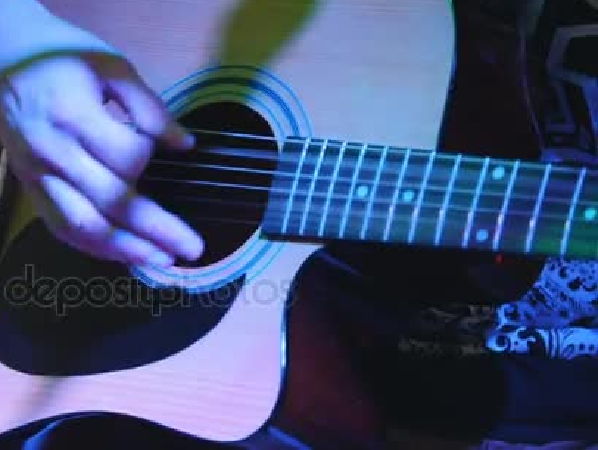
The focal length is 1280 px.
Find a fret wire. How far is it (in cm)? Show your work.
Location: (332, 188)
Edge pixels: (318, 235), (343, 142)
Apparent size = √((343 - 318)² + (235 - 142)²) = 96 px
Physical size ≈ 5.4 cm
Distance = focal length × physical size / apparent size = 1280 × 5.4 / 96 = 72.0 cm
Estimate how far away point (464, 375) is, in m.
0.82
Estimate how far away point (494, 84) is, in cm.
73.0
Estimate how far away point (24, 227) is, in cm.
78.6
